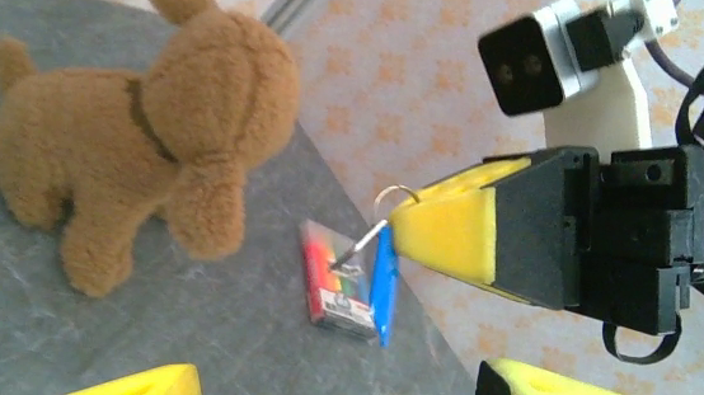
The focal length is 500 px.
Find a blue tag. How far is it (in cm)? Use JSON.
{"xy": [386, 272], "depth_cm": 17.9}
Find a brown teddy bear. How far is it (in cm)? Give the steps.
Location: (127, 145)
Edge pixels: (4, 197), (295, 63)
Size in the image = √((295 − 4)² + (197 − 63)²) = 320 px
Physical size ≈ 23.1 cm
Distance from the camera = focal length × physical size ÷ size in the image = 500 × 23.1 ÷ 320 = 36.1 cm
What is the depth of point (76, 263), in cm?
35.8
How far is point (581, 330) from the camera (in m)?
0.683
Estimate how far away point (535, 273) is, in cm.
18.3
